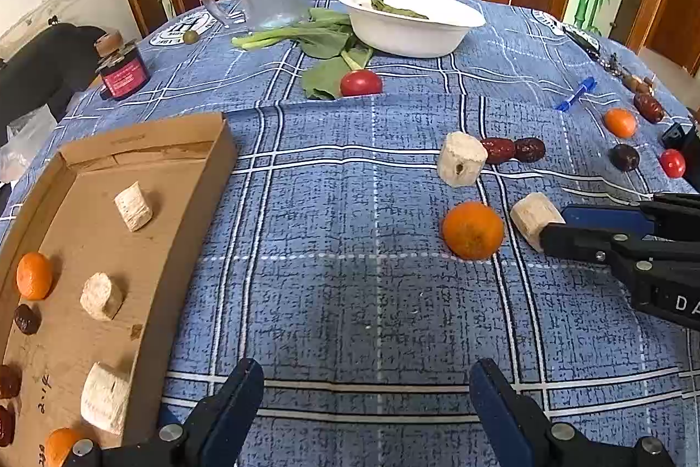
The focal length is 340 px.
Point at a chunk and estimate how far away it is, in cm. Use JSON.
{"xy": [136, 213], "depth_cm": 17.9}
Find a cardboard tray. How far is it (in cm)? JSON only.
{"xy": [181, 159], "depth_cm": 22.2}
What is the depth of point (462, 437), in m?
0.14
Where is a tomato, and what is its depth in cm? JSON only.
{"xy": [357, 82], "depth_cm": 23.2}
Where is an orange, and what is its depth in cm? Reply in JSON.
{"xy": [473, 231], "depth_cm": 16.6}
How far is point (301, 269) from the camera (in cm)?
18.1
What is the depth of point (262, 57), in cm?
29.4
